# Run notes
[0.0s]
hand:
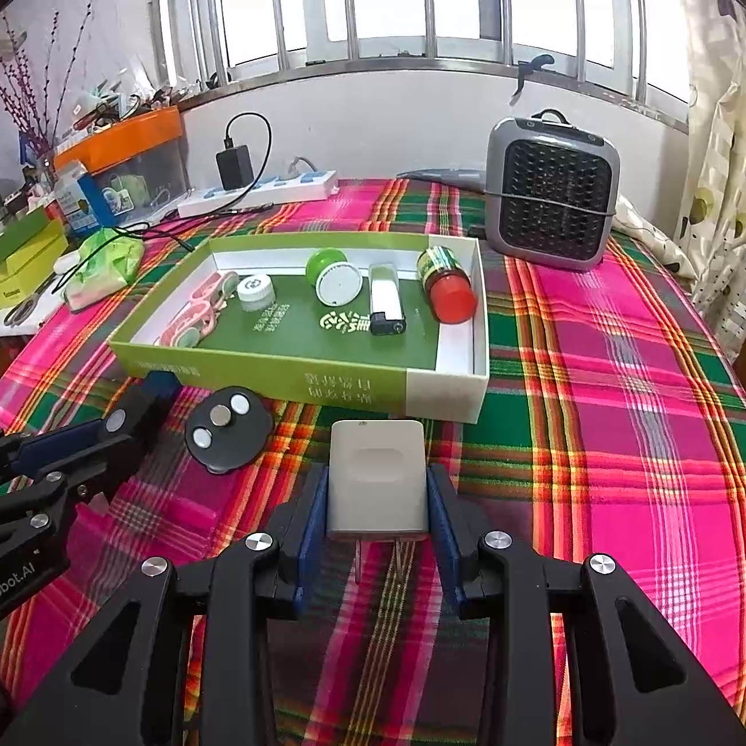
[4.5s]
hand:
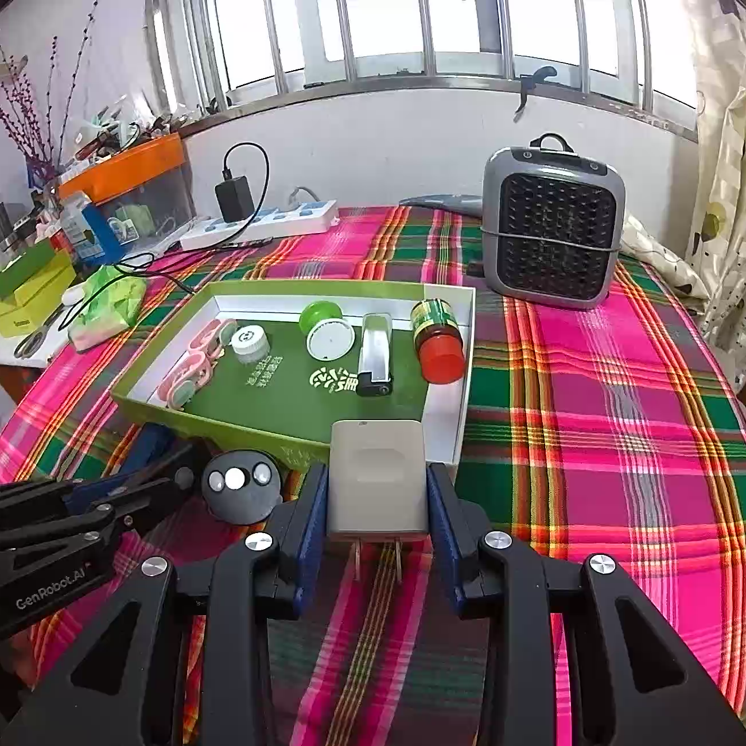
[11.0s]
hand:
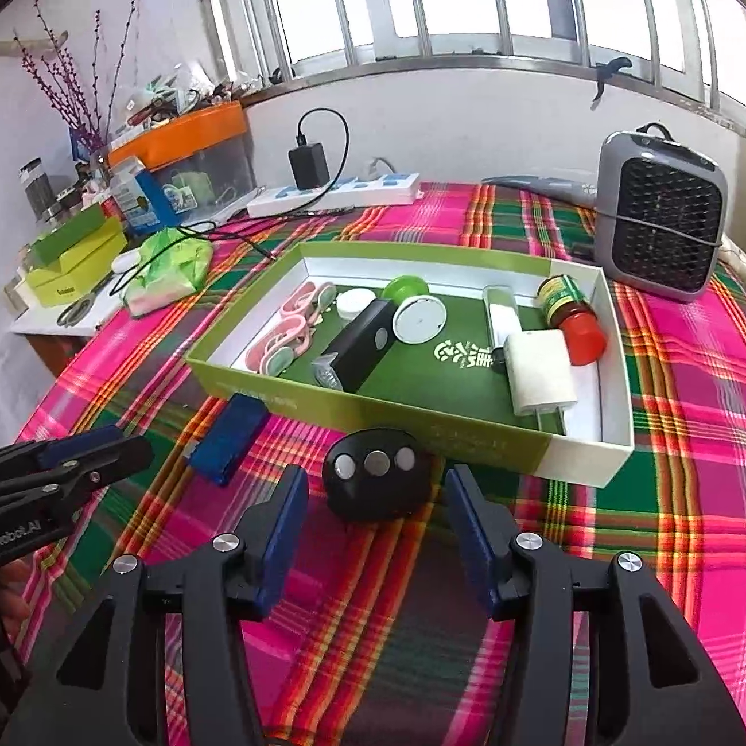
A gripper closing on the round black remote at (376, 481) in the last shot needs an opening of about 47 mm.
